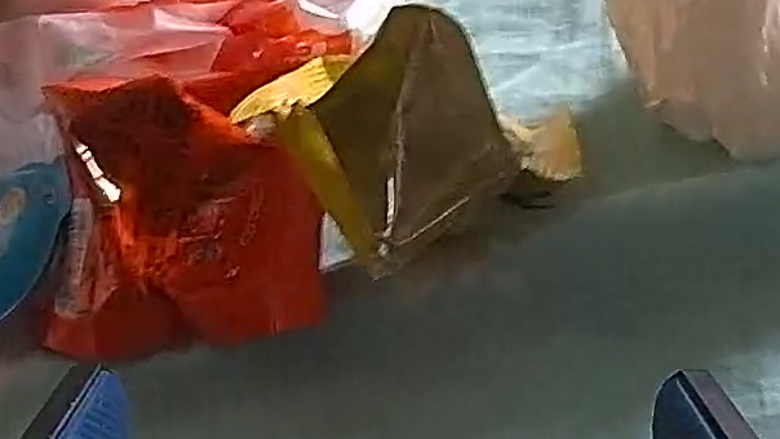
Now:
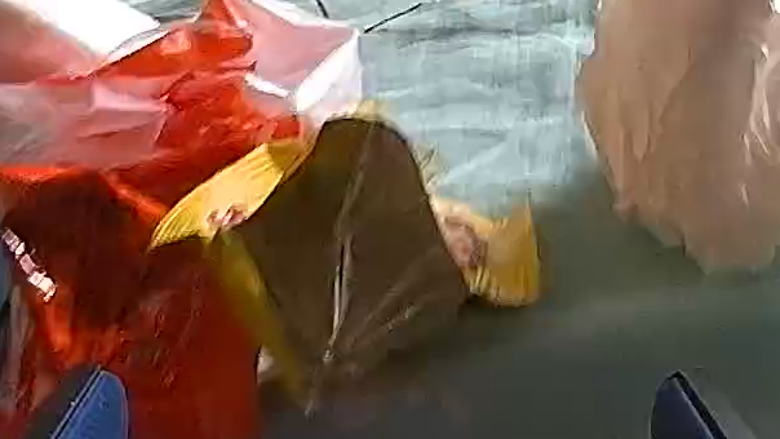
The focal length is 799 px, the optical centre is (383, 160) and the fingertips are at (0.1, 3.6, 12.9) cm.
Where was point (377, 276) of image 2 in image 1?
[427, 173]
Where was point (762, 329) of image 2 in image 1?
out of view
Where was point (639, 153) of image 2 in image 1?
[667, 45]
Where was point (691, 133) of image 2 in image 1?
[714, 20]
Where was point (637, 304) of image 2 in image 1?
[670, 190]
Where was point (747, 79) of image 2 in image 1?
out of view
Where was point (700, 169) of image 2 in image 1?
[723, 52]
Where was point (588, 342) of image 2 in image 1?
[627, 224]
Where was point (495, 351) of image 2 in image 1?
[542, 233]
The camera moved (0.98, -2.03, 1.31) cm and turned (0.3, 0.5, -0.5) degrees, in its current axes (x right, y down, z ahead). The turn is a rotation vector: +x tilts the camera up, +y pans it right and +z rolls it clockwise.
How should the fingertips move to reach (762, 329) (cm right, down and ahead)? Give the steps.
Match in image 1: out of view, so can't triangulate
Estimated depth: about 13.2 cm
Right of the camera: about 6.9 cm
Down from the camera: about 3.1 cm
Offset = (right, down, depth) - fingertips = (6.9, 3.1, 13.2) - (0.1, 3.6, 12.9) = (6.8, -0.5, 0.3) cm
Between the fingers? no
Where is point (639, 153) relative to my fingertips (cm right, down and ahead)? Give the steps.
Match in image 1: (667, 45)
Lens distortion: significant, but it mostly cancels in the depth
Corrected for the turn = (667, 45) rotated by (-0.3, -0.5, 0.5) degrees = (660, 52)
Shift in y = 52 - 153 = -101 px
Pixels from centre = 52 - 160 = -108 px
Depth = (focal length * move down - pixels from centre * move ahead) / shift = (799 * (-2.03) - (-108) * 1.31) / (-101) = (-1621.97 - (-141.48)) / (-101) = -1480.49 / (-101) = 14.7 cm
Right of the camera: about 4.9 cm
Down from the camera: about -0.1 cm
Offset = (right, down, depth) - fingertips = (4.9, -0.1, 14.7) - (0.1, 3.6, 12.9) = (4.8, -3.7, 1.8) cm
Between the fingers? no
